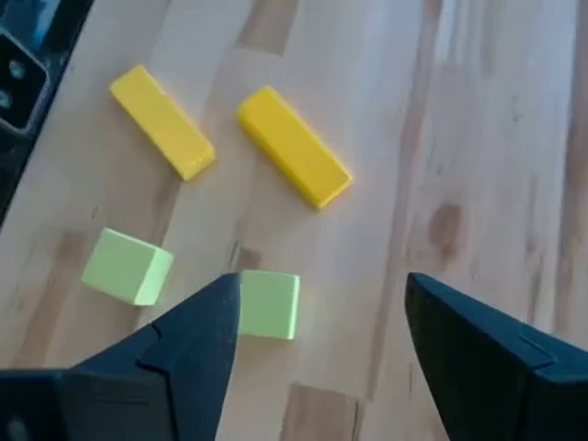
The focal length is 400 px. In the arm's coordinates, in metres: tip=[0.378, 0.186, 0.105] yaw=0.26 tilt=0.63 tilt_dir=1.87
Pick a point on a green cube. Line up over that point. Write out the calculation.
Green cube: pixel (270, 305)
Going straight down, the gripper lands at: (314, 312)
Error right in the picture ≈ -0.022 m
Error up in the picture ≈ 0.002 m
Picture right, in the arm's axes = (cos(yaw), sin(yaw)) = (cos(0.26), sin(0.26)) = (0.966, 0.257)
Picture up, in the arm's axes = (-sin(yaw), cos(yaw)) = (-0.257, 0.966)
Move = error right * picture right + error up * picture up = -0.022 * (0.966, 0.257) + 0.002 * (-0.257, 0.966) = (-0.022, -0.004) m
New position = tip + move = (0.378, 0.186) + (-0.022, -0.004) = (0.356, 0.182) m
Distance to move = sqrt((-0.022)^2 + (-0.004)^2) = 0.022 m
Lined up before the move (within 0.02 m)? 0.022 >= 0.02, so no
